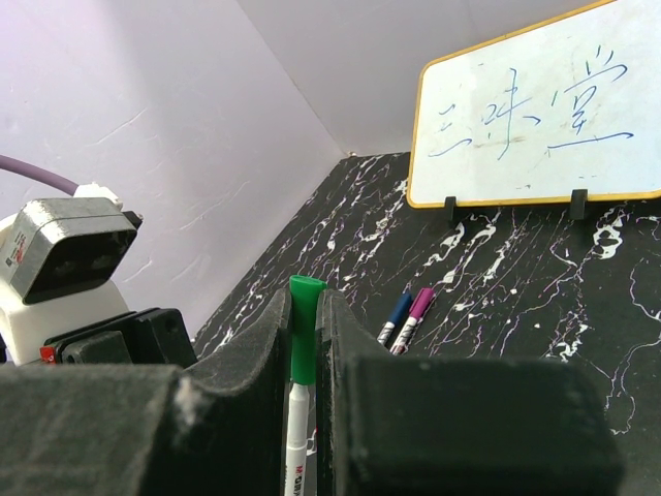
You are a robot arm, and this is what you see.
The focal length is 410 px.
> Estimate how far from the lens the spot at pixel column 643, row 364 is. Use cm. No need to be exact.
Its depth is about 30 cm.
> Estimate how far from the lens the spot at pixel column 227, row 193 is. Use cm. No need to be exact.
Its depth is about 77 cm.
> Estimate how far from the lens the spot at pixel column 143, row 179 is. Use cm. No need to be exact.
Its depth is about 68 cm.
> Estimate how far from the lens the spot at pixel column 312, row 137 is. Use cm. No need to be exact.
Its depth is about 87 cm.
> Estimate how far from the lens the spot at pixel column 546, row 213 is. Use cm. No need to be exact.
Its depth is about 45 cm.
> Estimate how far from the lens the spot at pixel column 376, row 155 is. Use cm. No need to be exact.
Its depth is about 81 cm.
